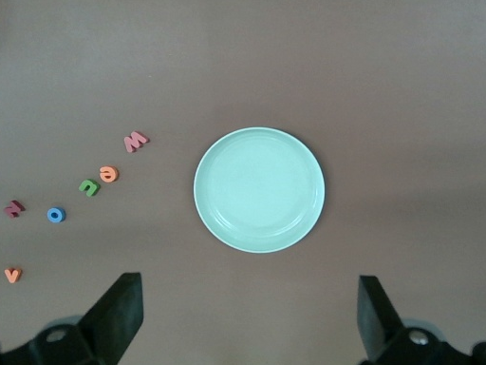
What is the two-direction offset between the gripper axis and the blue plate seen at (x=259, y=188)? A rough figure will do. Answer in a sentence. The sideways and vertical offset from the gripper's axis to the blue plate seen at (x=259, y=188) is 1cm to the left and 5cm down.
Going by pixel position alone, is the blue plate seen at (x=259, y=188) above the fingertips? Yes.
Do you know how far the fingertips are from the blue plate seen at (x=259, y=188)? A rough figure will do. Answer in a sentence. From the fingertips, the distance to the blue plate comes to 41cm.
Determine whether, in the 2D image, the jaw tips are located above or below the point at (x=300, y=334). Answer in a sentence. The jaw tips appear above the point at (x=300, y=334) in the 2D image.
